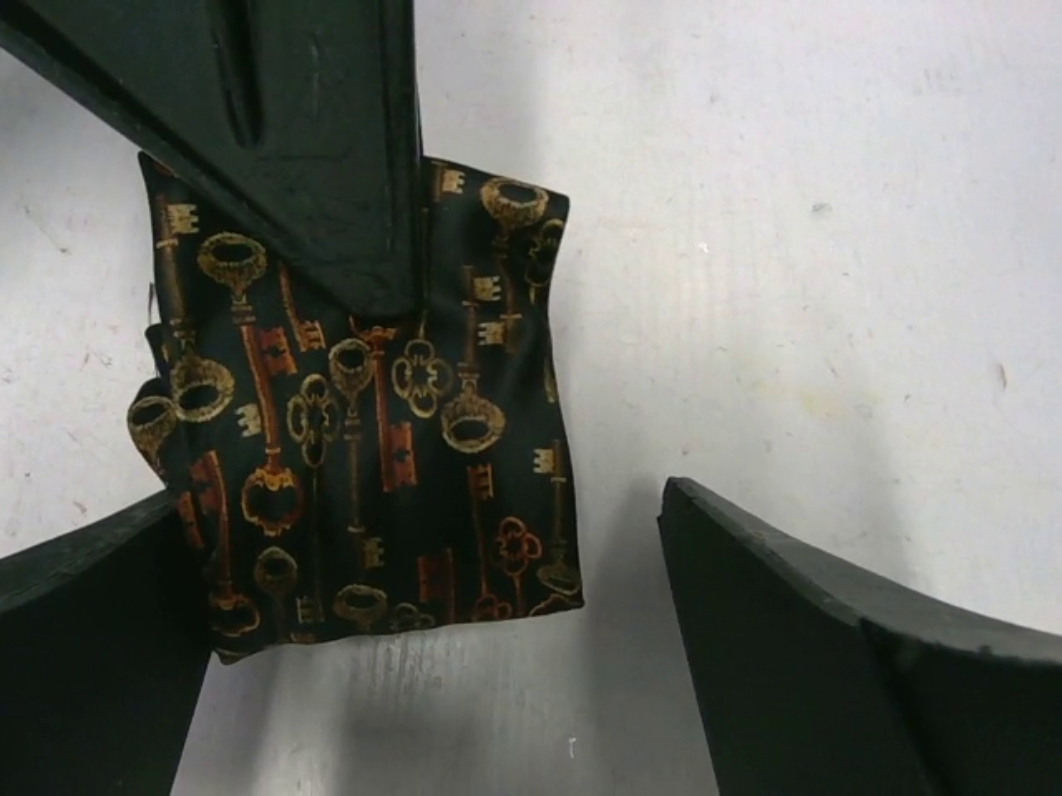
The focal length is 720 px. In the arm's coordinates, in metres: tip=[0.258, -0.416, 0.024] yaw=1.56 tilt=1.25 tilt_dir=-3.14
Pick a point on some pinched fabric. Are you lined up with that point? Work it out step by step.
Pinched fabric: at (347, 438)
Spot straight below the gripper: (449, 488)
Gap right in the picture ≈ -0.013 m
Gap up in the picture ≈ -0.001 m
Picture right, in the arm's axes = (cos(yaw), sin(yaw)) = (cos(1.56), sin(1.56)) = (0.011, 1.000)
Picture up, in the arm's axes = (-sin(yaw), cos(yaw)) = (-1.000, 0.011)
Move = gap right * picture right + gap up * picture up = -0.013 * (0.011, 1.000) + (-0.001) * (-1.000, 0.011) = (0.001, -0.013) m
New position = tip + move = (0.258, -0.416) + (0.001, -0.013) = (0.259, -0.429) m
Distance to move = sqrt(0.001^2 + (-0.013)^2) = 0.013 m
Lined up (within 0.02 m)? 0.013 < 0.02, so yes
